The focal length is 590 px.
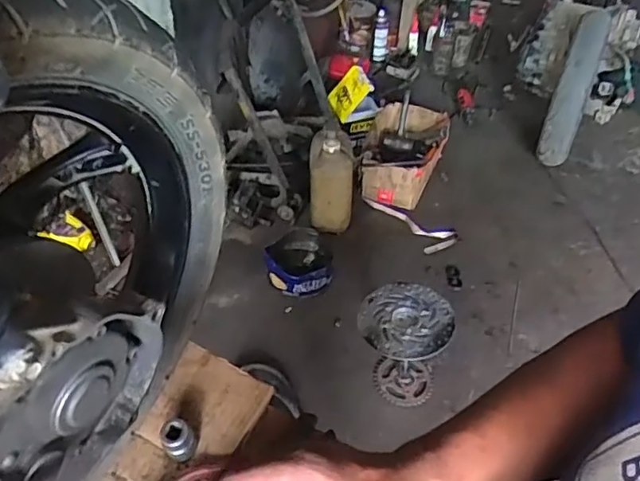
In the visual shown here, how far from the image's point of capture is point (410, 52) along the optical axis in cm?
248.8

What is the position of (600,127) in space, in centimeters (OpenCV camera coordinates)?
(101.7, -41.1, 215.4)

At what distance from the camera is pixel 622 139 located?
2.128 metres

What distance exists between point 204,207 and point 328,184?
114.1cm

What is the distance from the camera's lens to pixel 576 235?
1840 mm

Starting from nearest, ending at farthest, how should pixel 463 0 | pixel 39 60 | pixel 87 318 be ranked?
pixel 39 60 < pixel 87 318 < pixel 463 0

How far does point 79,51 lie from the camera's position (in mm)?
326

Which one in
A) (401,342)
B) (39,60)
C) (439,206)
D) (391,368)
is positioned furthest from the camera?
(439,206)

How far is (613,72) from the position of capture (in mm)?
2091

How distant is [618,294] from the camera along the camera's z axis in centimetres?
168.7

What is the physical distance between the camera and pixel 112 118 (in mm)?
408

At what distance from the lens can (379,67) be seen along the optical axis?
246.0 centimetres

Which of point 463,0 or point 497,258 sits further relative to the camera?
point 463,0

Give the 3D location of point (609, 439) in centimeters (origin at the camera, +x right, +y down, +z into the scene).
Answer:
(12.9, 8.9, 26.5)

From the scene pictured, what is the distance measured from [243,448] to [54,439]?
26.2 centimetres

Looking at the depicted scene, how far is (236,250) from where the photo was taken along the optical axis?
5.819ft

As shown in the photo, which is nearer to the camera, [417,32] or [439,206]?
[439,206]

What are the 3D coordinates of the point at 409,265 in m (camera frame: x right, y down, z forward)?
(0.266, 0.074, 1.763)

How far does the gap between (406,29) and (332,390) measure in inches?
63.77

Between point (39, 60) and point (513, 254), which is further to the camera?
point (513, 254)

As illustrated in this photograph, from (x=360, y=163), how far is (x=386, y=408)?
0.701 metres

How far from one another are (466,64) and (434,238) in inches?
41.33

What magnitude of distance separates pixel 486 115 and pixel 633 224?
2.247ft
